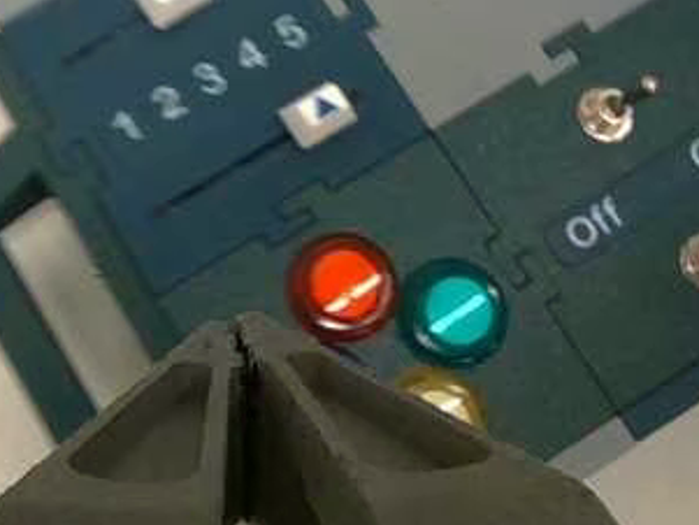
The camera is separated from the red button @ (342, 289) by 0.30 m.
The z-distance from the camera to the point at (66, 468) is 0.09 m.
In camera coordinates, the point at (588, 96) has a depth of 0.33 m.
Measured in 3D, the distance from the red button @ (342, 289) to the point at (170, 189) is 0.06 m.
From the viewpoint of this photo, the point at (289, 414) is 0.11 m away.
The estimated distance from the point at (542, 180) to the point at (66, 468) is 0.25 m.
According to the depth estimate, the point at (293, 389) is 0.11 m from the camera.
